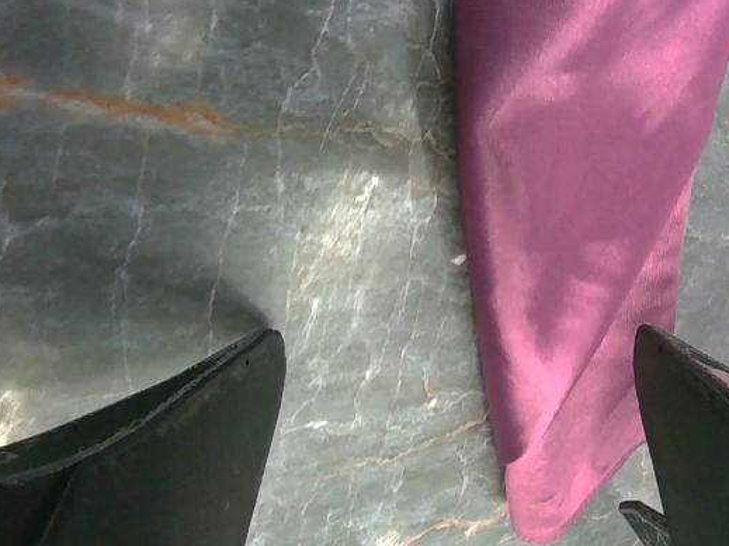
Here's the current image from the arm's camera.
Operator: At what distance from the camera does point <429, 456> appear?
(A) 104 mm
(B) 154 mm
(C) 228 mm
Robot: C
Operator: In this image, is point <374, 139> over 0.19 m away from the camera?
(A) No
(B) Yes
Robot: A
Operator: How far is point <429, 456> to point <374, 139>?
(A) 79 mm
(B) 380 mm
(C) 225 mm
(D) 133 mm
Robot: D
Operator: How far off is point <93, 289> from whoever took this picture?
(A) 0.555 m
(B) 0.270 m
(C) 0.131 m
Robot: C
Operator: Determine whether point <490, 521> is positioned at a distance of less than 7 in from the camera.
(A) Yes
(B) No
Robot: B
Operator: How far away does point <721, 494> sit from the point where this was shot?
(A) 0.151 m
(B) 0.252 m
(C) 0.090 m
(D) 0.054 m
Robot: C
